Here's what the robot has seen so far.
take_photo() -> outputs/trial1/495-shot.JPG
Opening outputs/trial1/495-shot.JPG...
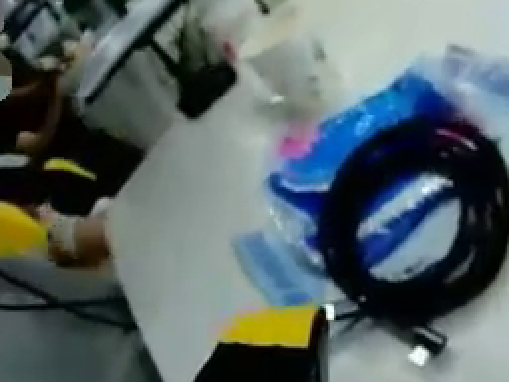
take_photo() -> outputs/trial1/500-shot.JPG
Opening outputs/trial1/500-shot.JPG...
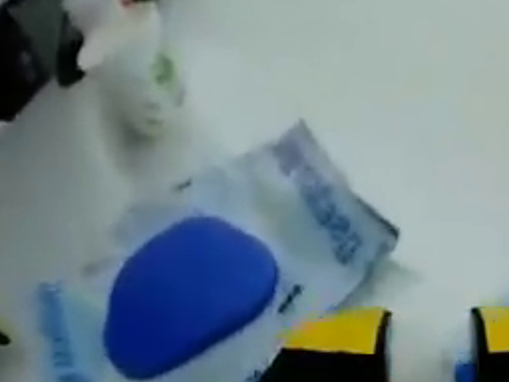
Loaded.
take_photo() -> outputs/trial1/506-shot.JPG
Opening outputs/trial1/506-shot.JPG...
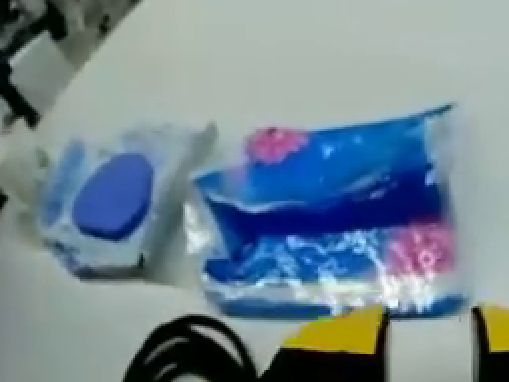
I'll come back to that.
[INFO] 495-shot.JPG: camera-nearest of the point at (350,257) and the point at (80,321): the point at (350,257)
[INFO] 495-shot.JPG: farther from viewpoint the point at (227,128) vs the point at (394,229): the point at (227,128)
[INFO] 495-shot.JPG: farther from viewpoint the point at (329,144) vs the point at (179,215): the point at (179,215)
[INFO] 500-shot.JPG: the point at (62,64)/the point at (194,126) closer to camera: the point at (194,126)
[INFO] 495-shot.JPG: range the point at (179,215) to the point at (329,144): 8.0 in
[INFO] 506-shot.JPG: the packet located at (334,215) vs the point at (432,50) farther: the point at (432,50)
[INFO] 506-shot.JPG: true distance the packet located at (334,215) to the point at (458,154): 2.6 in
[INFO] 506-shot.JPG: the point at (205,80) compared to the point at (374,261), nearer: the point at (374,261)
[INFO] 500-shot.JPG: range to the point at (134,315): 8.4 in
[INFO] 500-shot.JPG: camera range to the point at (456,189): 7.2 in
